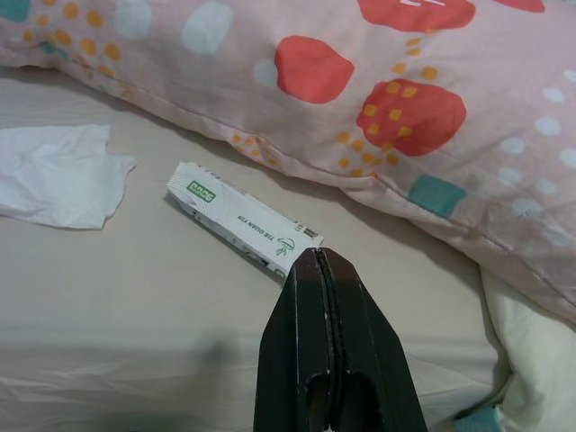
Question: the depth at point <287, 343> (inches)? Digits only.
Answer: 2.8

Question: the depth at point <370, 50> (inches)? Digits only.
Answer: 10.9

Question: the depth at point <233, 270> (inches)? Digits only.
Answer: 11.4

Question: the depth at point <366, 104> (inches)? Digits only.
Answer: 10.8

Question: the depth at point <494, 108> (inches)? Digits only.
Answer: 9.9

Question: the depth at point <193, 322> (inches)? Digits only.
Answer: 10.5

